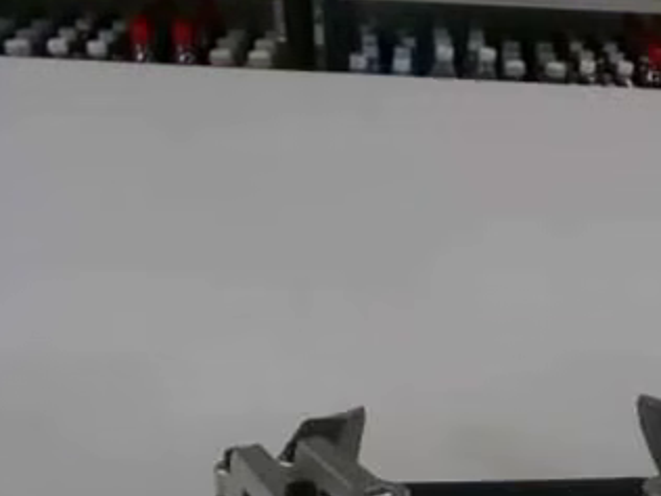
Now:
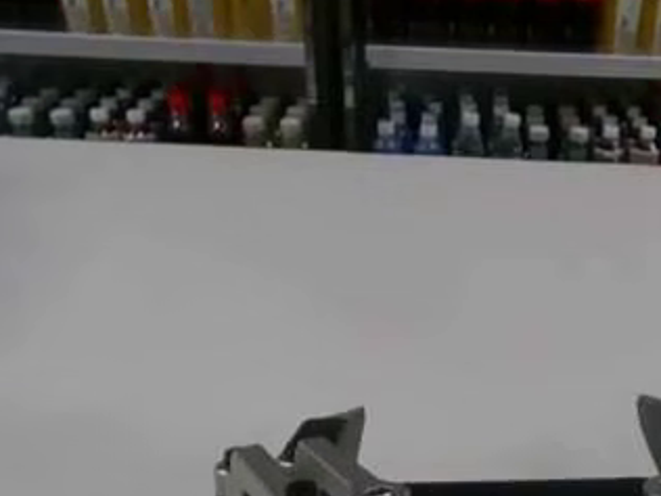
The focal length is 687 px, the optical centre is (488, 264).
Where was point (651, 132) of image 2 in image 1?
[628, 68]
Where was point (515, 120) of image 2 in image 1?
[490, 55]
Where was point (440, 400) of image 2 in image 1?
[407, 306]
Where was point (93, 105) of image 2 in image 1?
[51, 36]
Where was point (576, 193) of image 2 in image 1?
[548, 114]
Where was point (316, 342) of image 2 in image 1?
[282, 252]
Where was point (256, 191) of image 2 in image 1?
[220, 110]
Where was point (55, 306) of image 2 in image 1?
[11, 218]
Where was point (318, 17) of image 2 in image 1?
out of view
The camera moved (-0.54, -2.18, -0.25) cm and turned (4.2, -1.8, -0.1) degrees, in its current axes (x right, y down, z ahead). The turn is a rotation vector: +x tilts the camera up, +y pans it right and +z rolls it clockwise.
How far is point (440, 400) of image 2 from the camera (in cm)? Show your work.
In image 1: (407, 306)
Lens distortion: small
Without the rotation = (407, 306) rotated by (-4.2, 1.8, 0.1) degrees = (428, 357)
Parallax in y = 357 - 400 = -43 px
Pixels from centre = 357 - 264 = 93 px
Depth = (focal length * move down - pixels from centre * move ahead) / parallax = (687 * (-2.18) - 93 * (-0.25)) / (-43) = (-1497.66 - (-23.25)) / (-43) = -1474.41 / (-43) = 34.3 cm
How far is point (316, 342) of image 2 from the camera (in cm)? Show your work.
In image 1: (282, 252)
Lens distortion: small
Without the rotation = (282, 252) rotated by (-4.2, 1.8, 0.1) degrees = (305, 302)
Parallax in y = 302 - 342 = -40 px
Pixels from centre = 302 - 264 = 38 px
Depth = (focal length * move down - pixels from centre * move ahead) / parallax = (687 * (-2.18) - 38 * (-0.25)) / (-40) = (-1497.66 - (-9.5)) / (-40) = -1488.16 / (-40) = 37.2 cm
